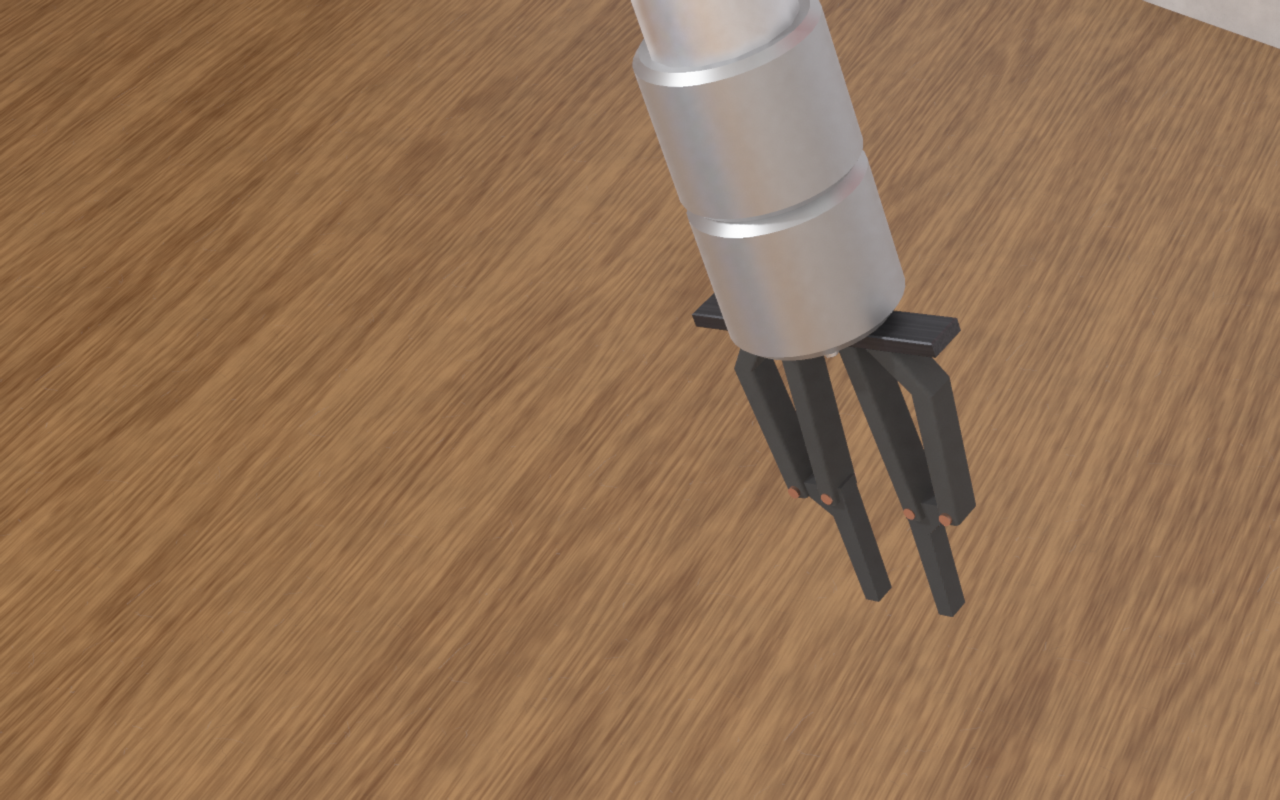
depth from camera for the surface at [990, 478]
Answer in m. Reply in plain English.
Its depth is about 2.44m.
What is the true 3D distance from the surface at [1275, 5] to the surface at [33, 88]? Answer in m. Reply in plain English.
The distance is about 1.57m.
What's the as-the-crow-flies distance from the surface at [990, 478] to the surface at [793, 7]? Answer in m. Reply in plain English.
About 1.66m apart.
